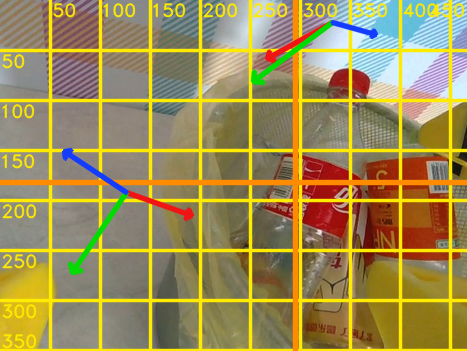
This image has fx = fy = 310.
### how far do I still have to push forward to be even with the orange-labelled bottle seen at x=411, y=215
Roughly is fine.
104 millimetres

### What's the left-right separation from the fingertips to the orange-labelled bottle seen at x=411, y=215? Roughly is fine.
137 millimetres right

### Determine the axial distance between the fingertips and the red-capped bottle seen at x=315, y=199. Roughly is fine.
116 millimetres

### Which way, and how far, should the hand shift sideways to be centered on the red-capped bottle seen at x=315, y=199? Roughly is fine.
75 millimetres right

